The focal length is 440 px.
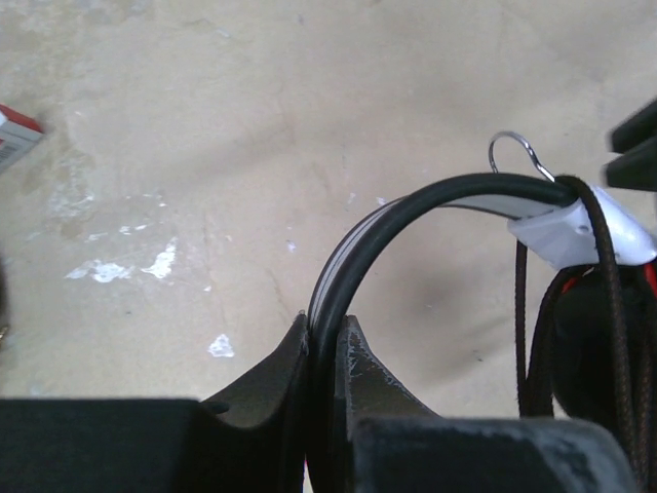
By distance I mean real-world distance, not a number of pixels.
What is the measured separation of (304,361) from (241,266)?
212 millimetres

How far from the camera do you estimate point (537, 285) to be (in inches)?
12.92

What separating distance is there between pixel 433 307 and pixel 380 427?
0.986ft

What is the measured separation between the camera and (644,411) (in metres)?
0.132

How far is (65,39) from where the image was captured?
0.295m

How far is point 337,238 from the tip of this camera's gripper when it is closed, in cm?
16.9

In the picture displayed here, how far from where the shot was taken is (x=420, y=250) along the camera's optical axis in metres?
0.320

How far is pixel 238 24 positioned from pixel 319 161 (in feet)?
0.350

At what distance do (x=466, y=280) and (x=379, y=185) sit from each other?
9.7 cm

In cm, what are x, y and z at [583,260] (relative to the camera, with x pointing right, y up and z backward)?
(9.4, -0.5, -15.6)

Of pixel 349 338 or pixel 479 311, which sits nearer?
pixel 349 338

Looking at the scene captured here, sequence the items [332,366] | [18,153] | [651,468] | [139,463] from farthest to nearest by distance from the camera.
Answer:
[18,153] → [651,468] → [332,366] → [139,463]

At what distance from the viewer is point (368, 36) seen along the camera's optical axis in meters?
0.310

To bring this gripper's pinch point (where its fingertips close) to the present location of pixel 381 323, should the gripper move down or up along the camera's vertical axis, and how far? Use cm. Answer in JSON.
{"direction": "down", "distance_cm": 2.9}

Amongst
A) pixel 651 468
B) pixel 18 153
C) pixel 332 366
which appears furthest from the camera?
pixel 18 153

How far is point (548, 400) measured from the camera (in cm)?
17.6

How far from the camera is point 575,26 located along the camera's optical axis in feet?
1.056

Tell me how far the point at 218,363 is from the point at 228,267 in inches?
2.65

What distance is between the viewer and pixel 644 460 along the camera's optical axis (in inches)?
5.07

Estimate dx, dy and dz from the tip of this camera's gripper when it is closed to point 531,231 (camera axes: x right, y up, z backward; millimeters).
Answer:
(73, 32, -10)

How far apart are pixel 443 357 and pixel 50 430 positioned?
1.042 ft

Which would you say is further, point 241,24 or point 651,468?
point 241,24

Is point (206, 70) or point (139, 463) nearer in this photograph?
point (139, 463)

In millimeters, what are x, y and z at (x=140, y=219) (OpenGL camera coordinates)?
(-126, 18, -304)

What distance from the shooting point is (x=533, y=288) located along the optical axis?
1.077 feet

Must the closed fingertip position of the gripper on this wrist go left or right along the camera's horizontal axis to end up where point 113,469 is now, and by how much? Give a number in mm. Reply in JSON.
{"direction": "left", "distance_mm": 18}

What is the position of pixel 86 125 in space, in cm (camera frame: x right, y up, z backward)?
(-15.8, 7.9, -29.8)
